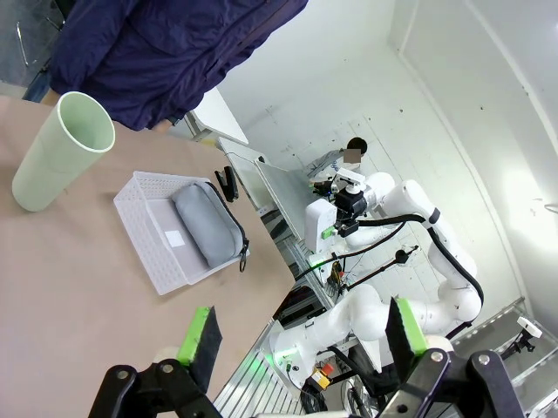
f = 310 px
The distance from the camera to the spot at (105, 201) is 0.48 m.
The depth offset of the spot at (348, 85) relative to the spot at (119, 29) is 2.45 m.
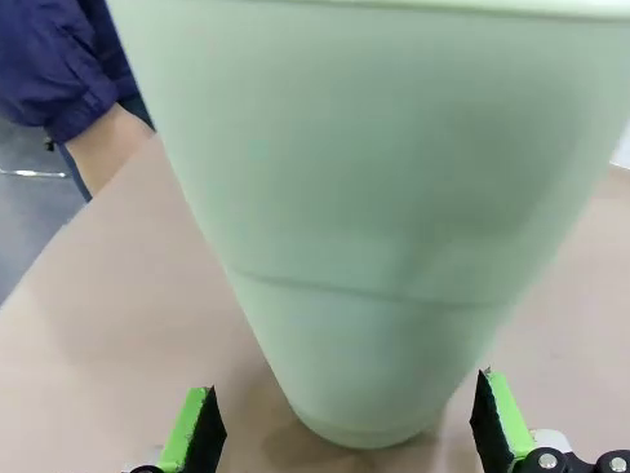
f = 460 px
The distance from the camera to the spot at (582, 312) is 0.18 m.
The depth offset of the spot at (226, 357) relative to the spot at (510, 471) is 0.09 m.
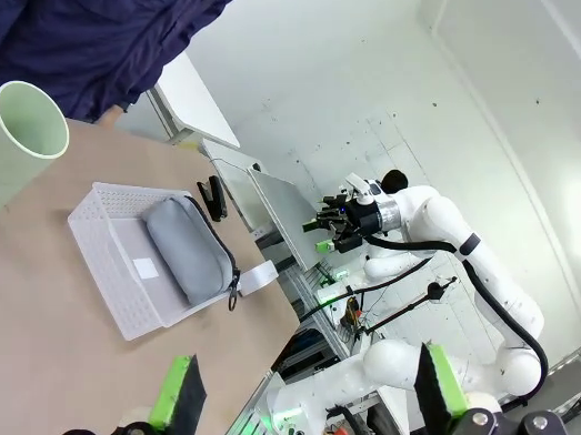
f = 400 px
The distance from the camera to the spot at (196, 124) is 1.29 m.
The depth offset of the spot at (562, 155) relative to the spot at (144, 371) is 1.66 m.
